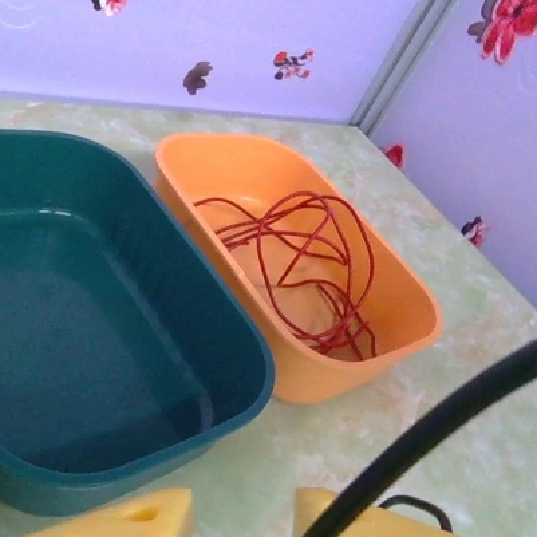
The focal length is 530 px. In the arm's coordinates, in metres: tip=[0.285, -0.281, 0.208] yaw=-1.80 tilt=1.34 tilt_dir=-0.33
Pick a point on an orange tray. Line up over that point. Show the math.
Orange tray: at (221, 177)
Where the gripper would land: below the picture
Gap right in the picture ≈ 0.038 m
Gap up in the picture ≈ 0.385 m
Picture right, in the arm's axes = (cos(yaw), sin(yaw)) = (cos(-1.80), sin(-1.80)) = (-0.227, -0.974)
Picture up, in the arm's axes = (-sin(yaw), cos(yaw)) = (0.974, -0.227)
Move = gap right * picture right + gap up * picture up = 0.038 * (-0.227, -0.974) + 0.385 * (0.974, -0.227) = (0.366, -0.124) m
New position = tip + move = (0.285, -0.281) + (0.366, -0.124) = (0.651, -0.405) m
Length of the move = sqrt(0.366^2 + (-0.124)^2) = 0.386 m
Lined up to begin with (within 0.02 m)? 0.386 >= 0.02, so no
